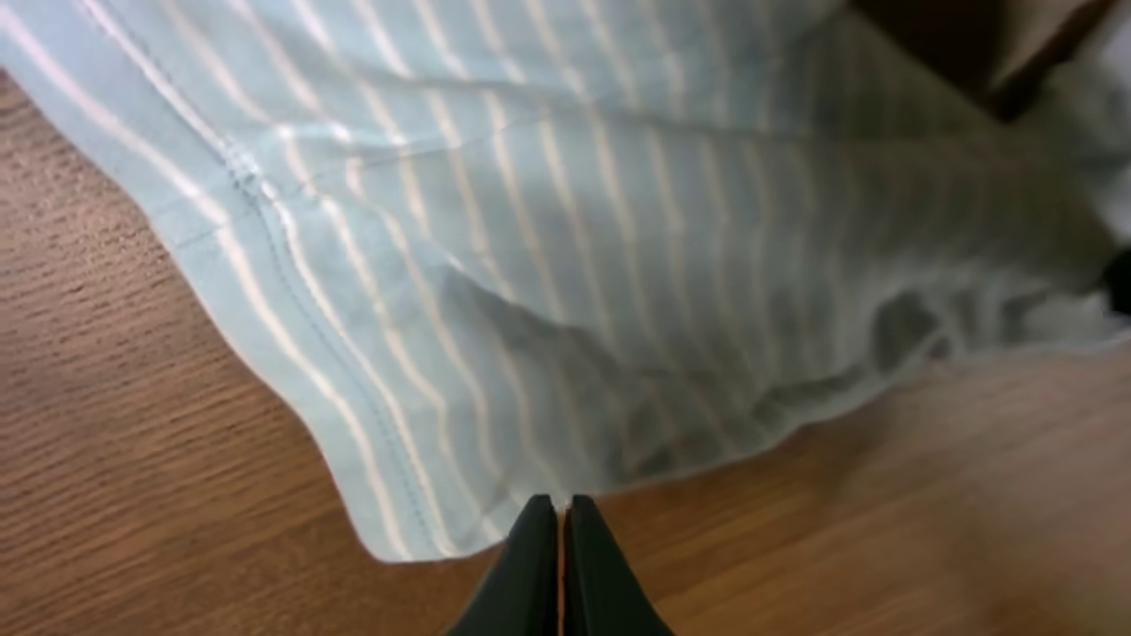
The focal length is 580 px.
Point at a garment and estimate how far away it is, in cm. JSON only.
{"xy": [619, 232], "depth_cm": 13.5}
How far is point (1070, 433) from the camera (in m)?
0.197
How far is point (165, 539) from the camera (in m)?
0.141
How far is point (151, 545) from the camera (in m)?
0.141
